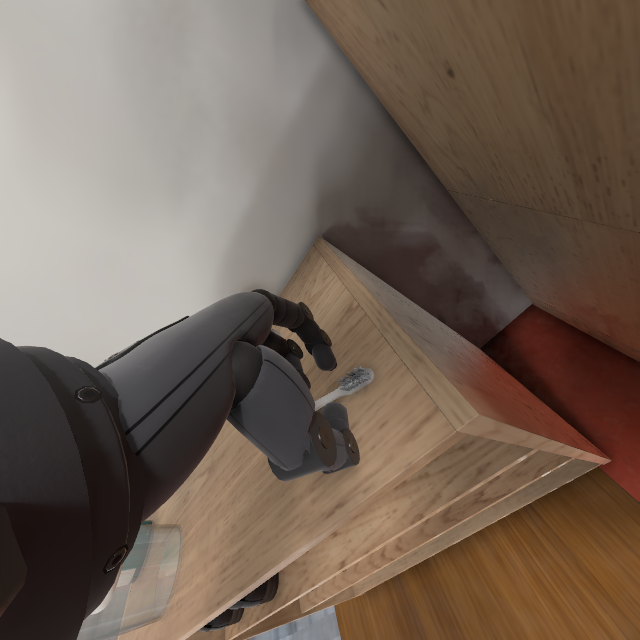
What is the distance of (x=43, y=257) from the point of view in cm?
29.7

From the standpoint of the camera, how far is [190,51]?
0.772 ft

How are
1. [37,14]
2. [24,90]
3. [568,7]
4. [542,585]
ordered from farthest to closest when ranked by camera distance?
[542,585]
[24,90]
[37,14]
[568,7]

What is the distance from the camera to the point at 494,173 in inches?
10.55

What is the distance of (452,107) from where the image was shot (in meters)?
0.225

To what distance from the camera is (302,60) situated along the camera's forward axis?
0.260 meters

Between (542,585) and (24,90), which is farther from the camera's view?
(542,585)

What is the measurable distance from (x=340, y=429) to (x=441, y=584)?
0.797 metres

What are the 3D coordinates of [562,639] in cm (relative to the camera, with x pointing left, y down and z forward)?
(-43.9, 57.8, 43.2)

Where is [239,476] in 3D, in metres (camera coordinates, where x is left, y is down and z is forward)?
(0.101, 0.197, 0.300)

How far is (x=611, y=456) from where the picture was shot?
462 millimetres

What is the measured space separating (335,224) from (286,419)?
0.345 meters

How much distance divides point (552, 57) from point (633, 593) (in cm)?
76.4

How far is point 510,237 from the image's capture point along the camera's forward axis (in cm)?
38.2

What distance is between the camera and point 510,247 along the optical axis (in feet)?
1.366

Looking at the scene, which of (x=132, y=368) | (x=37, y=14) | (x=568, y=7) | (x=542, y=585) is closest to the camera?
(x=132, y=368)

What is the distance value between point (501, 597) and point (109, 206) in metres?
0.988

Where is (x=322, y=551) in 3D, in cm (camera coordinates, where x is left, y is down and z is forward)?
(-0.4, 37.6, 38.8)

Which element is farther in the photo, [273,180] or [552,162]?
[273,180]

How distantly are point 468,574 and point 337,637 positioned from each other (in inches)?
19.79

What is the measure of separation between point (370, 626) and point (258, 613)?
0.465 meters

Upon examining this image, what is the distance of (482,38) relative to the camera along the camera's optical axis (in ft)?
0.508
